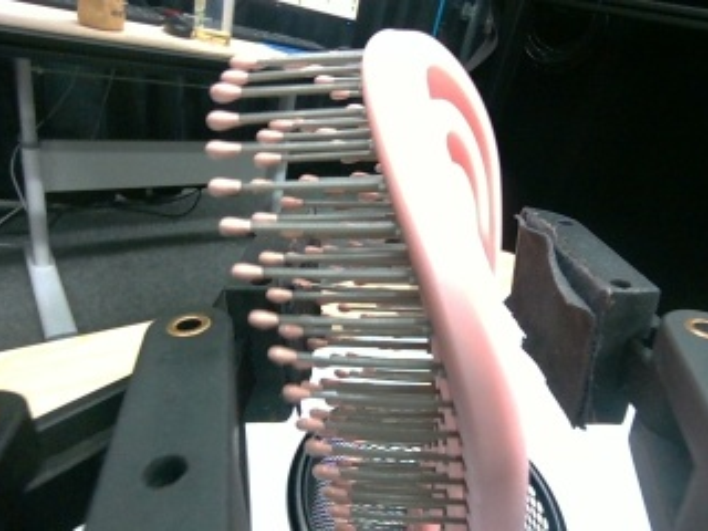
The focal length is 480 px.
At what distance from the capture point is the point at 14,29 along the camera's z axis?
0.75 m

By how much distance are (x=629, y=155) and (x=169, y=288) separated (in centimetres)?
134.7

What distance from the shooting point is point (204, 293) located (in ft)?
5.03

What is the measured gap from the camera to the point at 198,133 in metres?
1.87

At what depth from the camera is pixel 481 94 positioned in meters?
1.35

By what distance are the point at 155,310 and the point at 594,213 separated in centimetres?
123.8

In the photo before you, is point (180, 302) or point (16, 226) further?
point (16, 226)

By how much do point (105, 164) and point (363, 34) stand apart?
1.36m

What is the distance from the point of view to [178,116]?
5.876 feet

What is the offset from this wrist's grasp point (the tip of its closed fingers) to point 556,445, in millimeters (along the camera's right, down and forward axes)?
(121, 121, 208)

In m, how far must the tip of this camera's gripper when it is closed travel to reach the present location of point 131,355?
0.29

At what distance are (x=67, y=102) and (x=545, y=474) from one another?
1719mm

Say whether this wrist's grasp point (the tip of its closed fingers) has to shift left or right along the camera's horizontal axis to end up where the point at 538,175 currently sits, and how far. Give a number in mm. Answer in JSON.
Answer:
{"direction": "right", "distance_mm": 508}

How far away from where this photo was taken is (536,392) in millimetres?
366

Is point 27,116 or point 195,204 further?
point 195,204

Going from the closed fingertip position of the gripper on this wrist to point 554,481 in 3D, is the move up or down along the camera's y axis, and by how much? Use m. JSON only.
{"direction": "down", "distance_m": 0.133}

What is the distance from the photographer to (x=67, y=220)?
5.772 feet

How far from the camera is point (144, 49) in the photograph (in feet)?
2.86

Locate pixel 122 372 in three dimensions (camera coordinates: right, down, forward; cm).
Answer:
(-15.2, 7.1, 32.6)

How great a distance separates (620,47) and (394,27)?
1.42 meters

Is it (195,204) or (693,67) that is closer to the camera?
(693,67)

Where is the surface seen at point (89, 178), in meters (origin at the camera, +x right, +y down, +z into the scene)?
(-0.774, -0.257, 1.459)

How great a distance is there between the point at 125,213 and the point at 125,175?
0.42m

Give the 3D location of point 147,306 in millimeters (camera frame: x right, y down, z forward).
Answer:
(-593, 118, 1422)

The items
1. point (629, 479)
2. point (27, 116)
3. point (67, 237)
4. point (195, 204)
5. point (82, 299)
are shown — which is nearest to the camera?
point (629, 479)

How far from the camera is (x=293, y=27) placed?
5.839ft

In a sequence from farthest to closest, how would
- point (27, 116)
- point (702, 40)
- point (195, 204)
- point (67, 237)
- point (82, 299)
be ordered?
point (195, 204) > point (67, 237) > point (82, 299) > point (27, 116) > point (702, 40)
